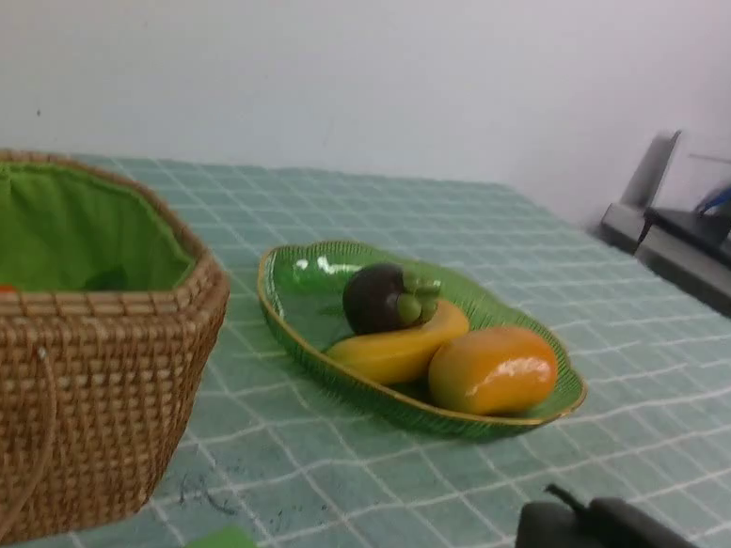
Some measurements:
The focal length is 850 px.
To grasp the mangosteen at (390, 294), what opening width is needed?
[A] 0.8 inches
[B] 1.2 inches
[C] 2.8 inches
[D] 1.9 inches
C
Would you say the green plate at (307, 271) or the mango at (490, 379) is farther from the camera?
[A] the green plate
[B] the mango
A
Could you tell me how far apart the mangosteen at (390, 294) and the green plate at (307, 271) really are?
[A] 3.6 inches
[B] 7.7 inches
A
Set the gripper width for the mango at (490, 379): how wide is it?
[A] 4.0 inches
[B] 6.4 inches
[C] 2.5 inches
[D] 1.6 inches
C
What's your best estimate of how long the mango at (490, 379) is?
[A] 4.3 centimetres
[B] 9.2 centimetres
B
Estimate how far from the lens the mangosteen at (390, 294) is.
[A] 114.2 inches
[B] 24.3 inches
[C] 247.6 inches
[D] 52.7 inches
B
